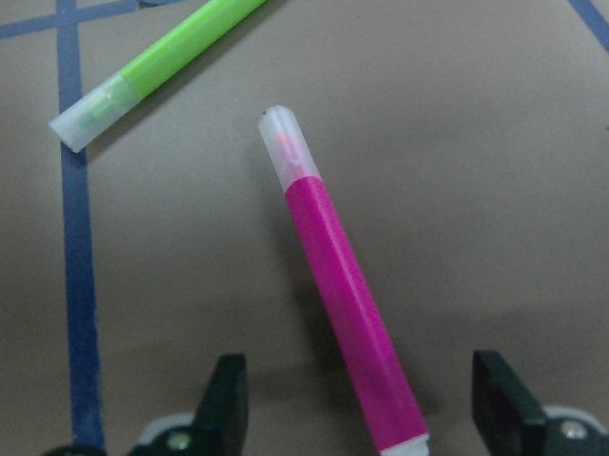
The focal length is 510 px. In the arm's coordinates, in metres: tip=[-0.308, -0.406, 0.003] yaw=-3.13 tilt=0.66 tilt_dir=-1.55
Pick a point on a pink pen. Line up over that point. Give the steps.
Pink pen: at (397, 425)
Going straight down, the gripper lands at: (357, 376)
Error right in the image ≈ 0.011 m
Error up in the image ≈ -0.016 m
Image right, in the arm's axes = (cos(yaw), sin(yaw)) = (cos(-3.13), sin(-3.13)) = (-1.000, -0.012)
Image up, in the arm's axes = (-sin(yaw), cos(yaw)) = (0.012, -1.000)
Move = error right × image right + error up × image up = 0.011 × (-1.000, -0.012) + (-0.016) × (0.012, -1.000) = (-0.011, 0.016) m
Target = tip + move = (-0.308, -0.406) + (-0.011, 0.016) = (-0.319, -0.390) m
Distance to move = √((-0.011)² + 0.016²) = 0.019 m
Lined up before the move (within 0.02 m)? 0.019 < 0.02, so yes
